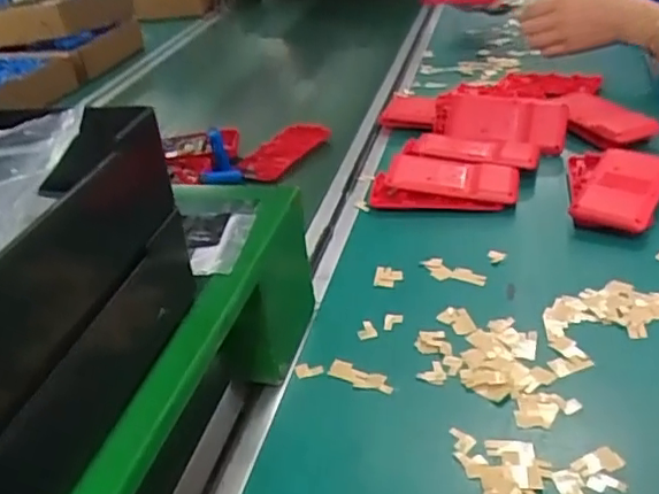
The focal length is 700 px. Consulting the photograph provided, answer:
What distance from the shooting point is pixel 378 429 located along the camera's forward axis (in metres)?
0.43

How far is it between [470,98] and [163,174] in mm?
529

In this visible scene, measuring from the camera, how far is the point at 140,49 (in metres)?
1.28

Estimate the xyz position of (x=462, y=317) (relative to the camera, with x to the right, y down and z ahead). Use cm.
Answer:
(9.8, 5.2, 51.2)

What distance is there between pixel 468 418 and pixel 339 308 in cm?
13.9

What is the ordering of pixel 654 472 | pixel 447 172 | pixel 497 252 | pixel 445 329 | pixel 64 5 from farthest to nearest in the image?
pixel 64 5
pixel 447 172
pixel 497 252
pixel 445 329
pixel 654 472

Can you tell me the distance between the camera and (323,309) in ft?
1.75

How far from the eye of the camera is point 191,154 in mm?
780

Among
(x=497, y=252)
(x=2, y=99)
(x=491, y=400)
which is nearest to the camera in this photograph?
(x=491, y=400)

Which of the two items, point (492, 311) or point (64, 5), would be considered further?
point (64, 5)

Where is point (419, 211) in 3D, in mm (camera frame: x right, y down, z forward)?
(83, -32, 644)

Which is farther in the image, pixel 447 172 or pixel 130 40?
pixel 130 40

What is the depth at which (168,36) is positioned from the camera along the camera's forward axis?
1.33 metres

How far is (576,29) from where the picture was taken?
850 millimetres

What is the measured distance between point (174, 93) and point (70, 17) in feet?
0.84

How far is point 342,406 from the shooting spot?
1.474 feet

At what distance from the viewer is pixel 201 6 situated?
1498 mm

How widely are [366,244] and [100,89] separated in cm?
77.2

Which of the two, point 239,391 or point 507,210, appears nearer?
point 239,391

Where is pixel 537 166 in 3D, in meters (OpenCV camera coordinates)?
(0.198, -0.077, 0.669)

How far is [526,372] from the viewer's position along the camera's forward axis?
458mm

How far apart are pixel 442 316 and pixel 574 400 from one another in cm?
11.4

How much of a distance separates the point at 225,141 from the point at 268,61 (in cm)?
60.8
